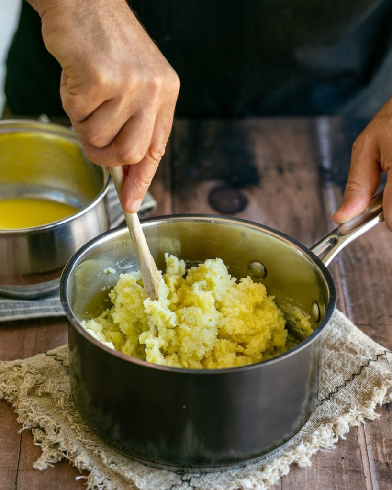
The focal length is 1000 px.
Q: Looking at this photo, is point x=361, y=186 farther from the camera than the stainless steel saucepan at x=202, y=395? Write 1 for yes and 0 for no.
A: 1
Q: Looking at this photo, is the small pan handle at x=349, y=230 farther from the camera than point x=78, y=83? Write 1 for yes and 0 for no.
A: 1
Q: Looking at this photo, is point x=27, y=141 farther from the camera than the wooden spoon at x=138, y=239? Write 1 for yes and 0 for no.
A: 1
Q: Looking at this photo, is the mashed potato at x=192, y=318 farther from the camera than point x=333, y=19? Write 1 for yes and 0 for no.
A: 0
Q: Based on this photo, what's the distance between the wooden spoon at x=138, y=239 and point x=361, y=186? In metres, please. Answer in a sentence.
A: The direct distance between the wooden spoon at x=138, y=239 and point x=361, y=186 works out to 0.193 m.
